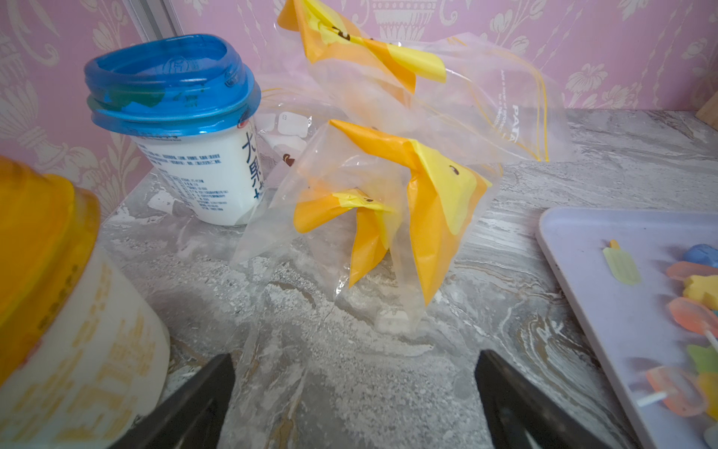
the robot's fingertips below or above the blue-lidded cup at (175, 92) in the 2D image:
below
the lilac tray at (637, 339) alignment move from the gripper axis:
17.2 cm to the right and 4.2 cm down
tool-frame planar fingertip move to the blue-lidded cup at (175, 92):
10.0 cm to the left and 8.4 cm up
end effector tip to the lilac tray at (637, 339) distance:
18.3 cm
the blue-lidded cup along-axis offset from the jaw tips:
9.2 cm
